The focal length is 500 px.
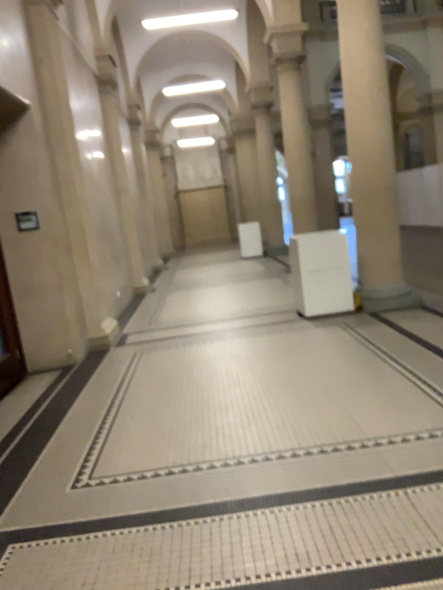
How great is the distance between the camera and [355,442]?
9.44ft

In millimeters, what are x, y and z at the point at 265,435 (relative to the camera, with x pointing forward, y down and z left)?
(3133, 892, -269)

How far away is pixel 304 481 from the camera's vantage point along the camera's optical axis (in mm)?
2553

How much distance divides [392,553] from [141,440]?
180 centimetres

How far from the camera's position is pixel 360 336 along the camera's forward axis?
197 inches

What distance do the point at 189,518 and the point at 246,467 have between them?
0.50m

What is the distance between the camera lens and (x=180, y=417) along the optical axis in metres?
3.62

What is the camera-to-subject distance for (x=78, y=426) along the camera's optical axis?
368 centimetres

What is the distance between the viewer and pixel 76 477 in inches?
115

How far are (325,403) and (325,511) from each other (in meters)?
1.25

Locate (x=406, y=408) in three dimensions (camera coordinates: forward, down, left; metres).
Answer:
(3.24, 0.74, -1.19)

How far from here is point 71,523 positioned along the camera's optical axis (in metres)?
2.47

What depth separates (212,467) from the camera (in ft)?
9.28

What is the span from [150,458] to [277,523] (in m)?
1.04

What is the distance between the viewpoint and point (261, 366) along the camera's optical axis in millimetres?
4488

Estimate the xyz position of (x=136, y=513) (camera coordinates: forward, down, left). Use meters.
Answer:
(2.48, 1.10, 0.43)
